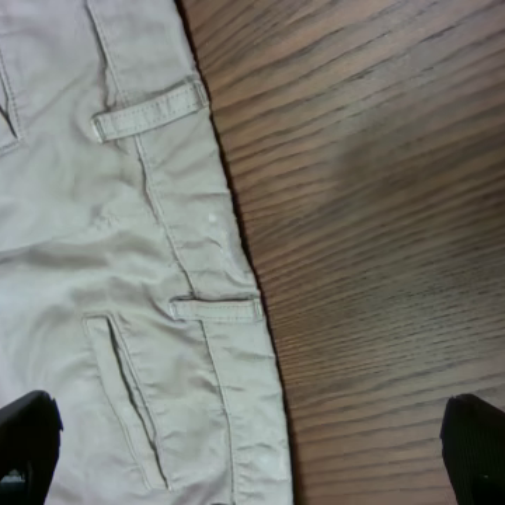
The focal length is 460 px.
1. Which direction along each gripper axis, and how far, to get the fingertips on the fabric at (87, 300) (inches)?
Left by 4 inches / down by 3 inches / forward by 7 inches.
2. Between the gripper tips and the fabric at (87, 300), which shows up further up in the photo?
The fabric at (87, 300).
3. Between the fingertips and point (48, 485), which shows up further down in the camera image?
Point (48, 485).
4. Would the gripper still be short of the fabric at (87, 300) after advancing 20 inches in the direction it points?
No.
